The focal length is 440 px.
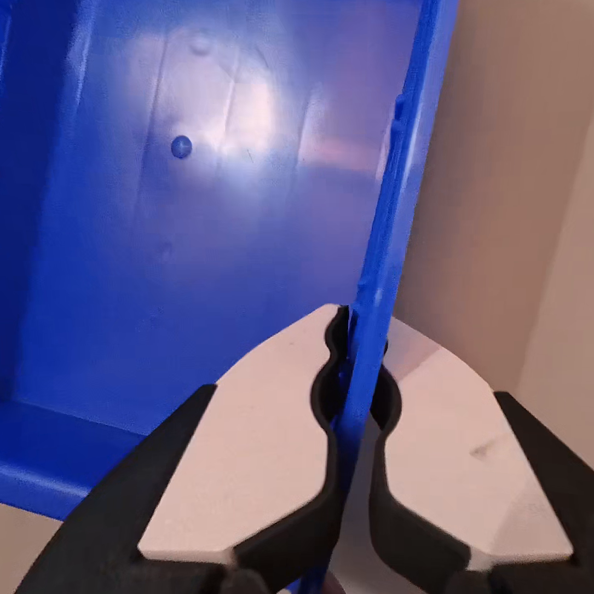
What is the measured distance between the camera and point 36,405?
0.221m

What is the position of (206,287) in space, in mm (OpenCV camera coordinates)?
(-39, -2, 208)

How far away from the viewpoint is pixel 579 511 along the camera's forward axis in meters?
0.061

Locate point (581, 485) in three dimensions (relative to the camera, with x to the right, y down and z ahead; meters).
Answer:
(0.047, 0.032, 0.065)

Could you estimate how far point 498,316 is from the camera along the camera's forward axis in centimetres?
18.0

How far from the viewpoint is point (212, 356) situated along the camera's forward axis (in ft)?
0.666

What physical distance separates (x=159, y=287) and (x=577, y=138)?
196 mm

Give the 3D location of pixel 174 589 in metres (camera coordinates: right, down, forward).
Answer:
(-0.016, 0.040, 0.058)

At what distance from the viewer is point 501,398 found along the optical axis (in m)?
0.086

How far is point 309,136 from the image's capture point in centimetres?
20.3

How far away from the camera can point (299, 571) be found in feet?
0.231

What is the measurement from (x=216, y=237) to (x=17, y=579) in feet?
0.641

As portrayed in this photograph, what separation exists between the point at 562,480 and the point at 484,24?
0.696 feet

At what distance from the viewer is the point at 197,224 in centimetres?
21.2

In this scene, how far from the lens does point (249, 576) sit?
5.8 centimetres
